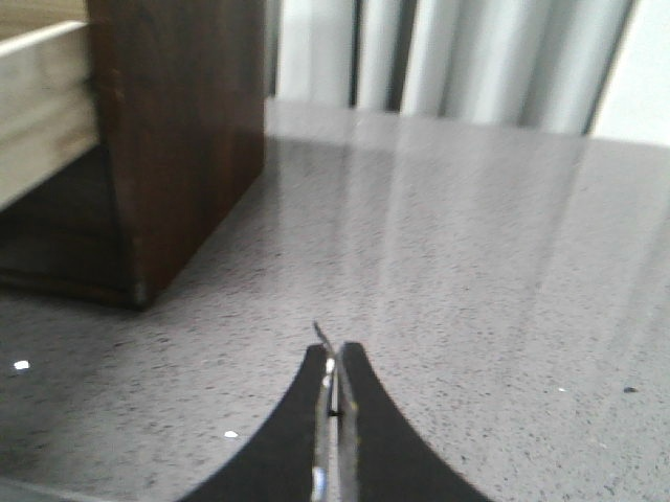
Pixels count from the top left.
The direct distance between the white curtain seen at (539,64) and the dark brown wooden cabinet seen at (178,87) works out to 55.7 centimetres.
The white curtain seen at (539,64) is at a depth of 70.7 centimetres.
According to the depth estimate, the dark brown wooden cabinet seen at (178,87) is 32.2 centimetres from the camera.
